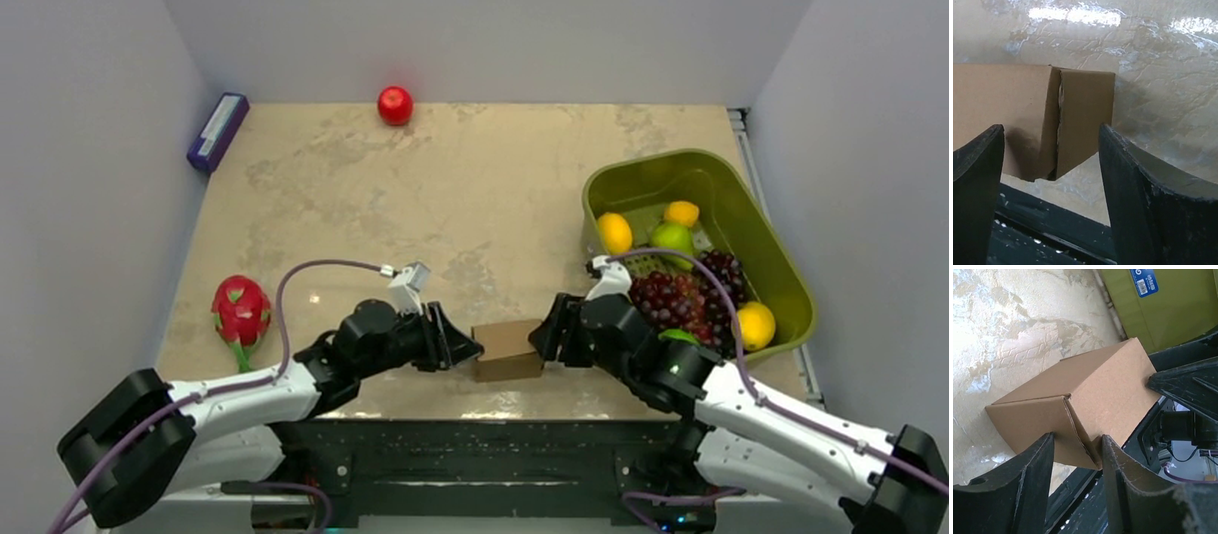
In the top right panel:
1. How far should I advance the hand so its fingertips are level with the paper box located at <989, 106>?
19 millimetres
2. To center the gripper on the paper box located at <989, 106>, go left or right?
left
